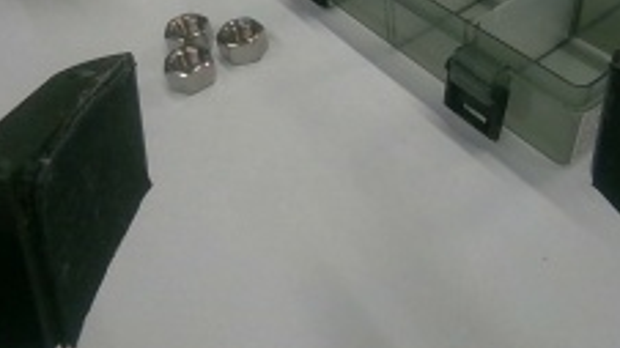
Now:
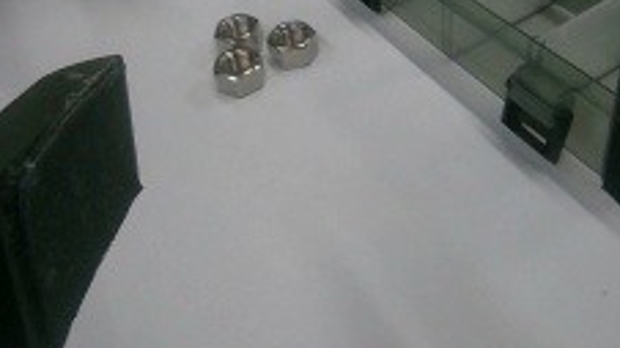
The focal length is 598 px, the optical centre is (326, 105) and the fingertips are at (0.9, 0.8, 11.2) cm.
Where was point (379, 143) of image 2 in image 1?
[329, 131]
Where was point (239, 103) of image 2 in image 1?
[190, 99]
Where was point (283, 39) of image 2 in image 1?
[233, 36]
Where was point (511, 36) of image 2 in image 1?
[454, 24]
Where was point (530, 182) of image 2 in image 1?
[474, 160]
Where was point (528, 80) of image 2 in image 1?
[465, 61]
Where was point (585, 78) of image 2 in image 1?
[523, 58]
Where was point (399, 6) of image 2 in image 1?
[345, 1]
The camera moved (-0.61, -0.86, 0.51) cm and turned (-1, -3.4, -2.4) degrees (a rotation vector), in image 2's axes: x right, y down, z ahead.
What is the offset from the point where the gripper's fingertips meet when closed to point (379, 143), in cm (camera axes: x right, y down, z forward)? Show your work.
Same point in image 1: (329, 131)
Lens distortion: small
With the camera's turn undone = (329, 131) rotated by (1, 3.4, 2.4) degrees = (364, 121)
Parallax in y = 121 - 143 = -22 px
Pixels from centre = 121 - 105 = 16 px
Depth = (focal length * move down - pixels from centre * move ahead) / parallax = (598 * (-0.86) - 16 * 0.51) / (-22) = (-514.28 - 8.16) / (-22) = -522.44 / (-22) = 23.7 cm
Right of the camera = (x - centre x) * depth / focal length = (379 - 326) * 23.7 / 598 = 2.1 cm
Down from the camera = (y - centre y) * depth / focal length = (143 - 105) * 23.7 / 598 = 1.5 cm
Offset = (right, down, depth) - fingertips = (2.1, 1.5, 23.7) - (0.9, 0.8, 11.2) = (1.2, 0.7, 12.5) cm
Would the fingertips close on that exact spot? no
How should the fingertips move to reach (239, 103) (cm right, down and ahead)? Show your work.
Same point in image 1: (190, 99)
Lens distortion: small
With the camera's turn undone = (190, 99) rotated by (1, 3.4, 2.4) degrees = (227, 84)
Parallax in y = 84 - 103 = -19 px
Pixels from centre = 84 - 105 = -21 px
Depth = (focal length * move down - pixels from centre * move ahead) / parallax = (598 * (-0.86) - (-21) * 0.51) / (-19) = (-514.28 - (-10.71)) / (-19) = -503.57 / (-19) = 26.5 cm
Right of the camera = (x - centre x) * depth / focal length = (239 - 326) * 26.5 / 598 = -3.9 cm
Down from the camera = (y - centre y) * depth / focal length = (103 - 105) * 26.5 / 598 = -0.1 cm
Offset = (right, down, depth) - fingertips = (-3.9, -0.1, 26.5) - (0.9, 0.8, 11.2) = (-4.8, -0.9, 15.3) cm
Would the fingertips close on that exact spot? no
